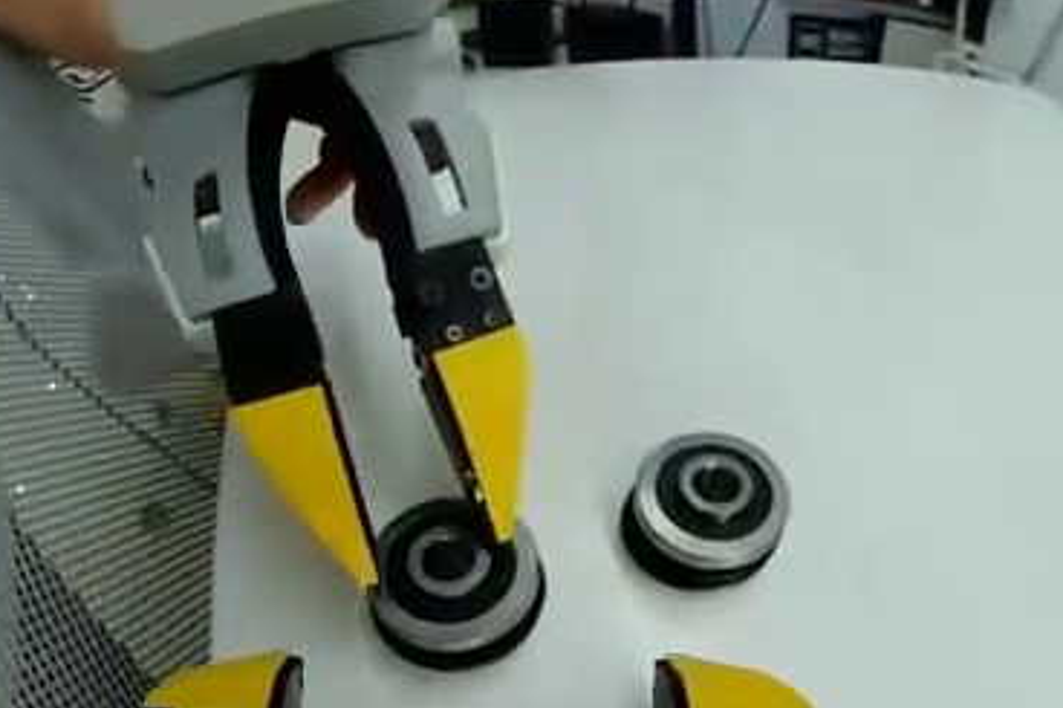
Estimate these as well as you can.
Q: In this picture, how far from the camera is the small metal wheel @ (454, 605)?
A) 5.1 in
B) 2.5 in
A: A
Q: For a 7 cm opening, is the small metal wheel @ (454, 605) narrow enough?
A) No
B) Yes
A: B
